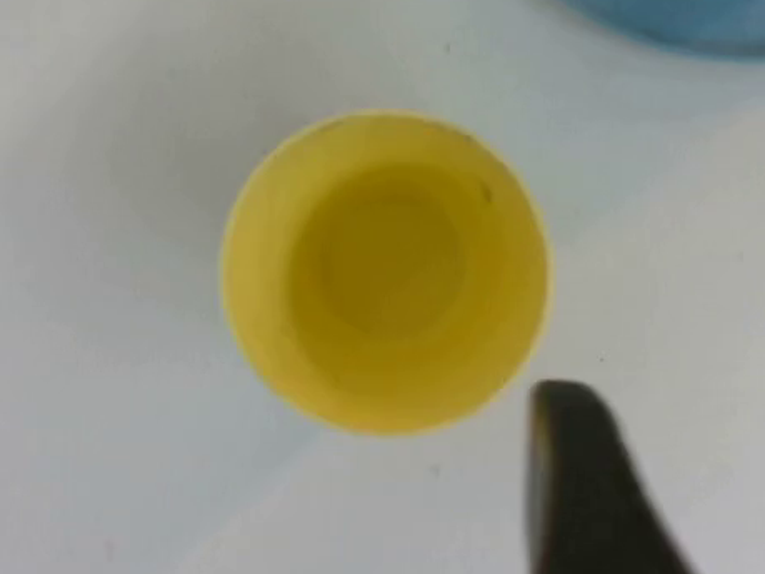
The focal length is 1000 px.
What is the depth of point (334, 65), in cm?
32.4
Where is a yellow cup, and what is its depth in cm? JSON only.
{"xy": [385, 259], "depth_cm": 31.2}
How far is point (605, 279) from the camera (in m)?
0.317
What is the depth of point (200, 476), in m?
0.324
